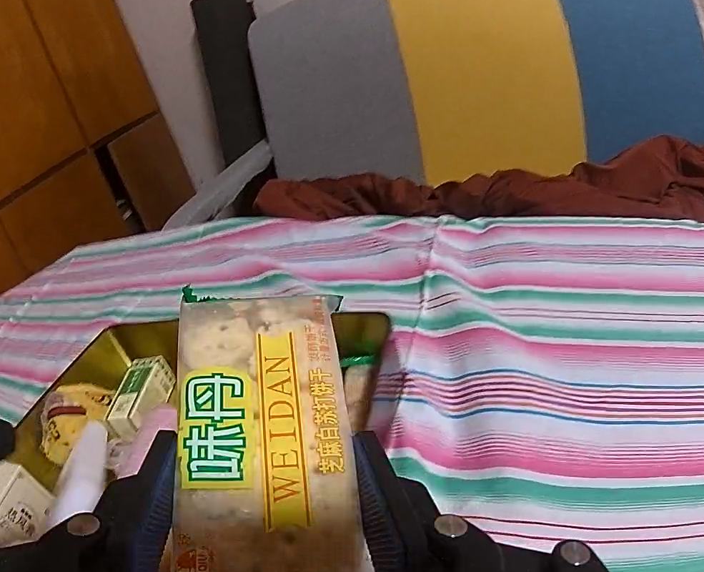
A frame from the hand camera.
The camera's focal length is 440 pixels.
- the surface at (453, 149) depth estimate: 92.7 cm
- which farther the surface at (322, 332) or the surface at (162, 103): The surface at (162, 103)
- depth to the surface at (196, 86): 130.3 cm
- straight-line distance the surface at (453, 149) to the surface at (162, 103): 103.4 cm
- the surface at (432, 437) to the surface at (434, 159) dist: 80.1 cm
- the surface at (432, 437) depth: 25.3 cm
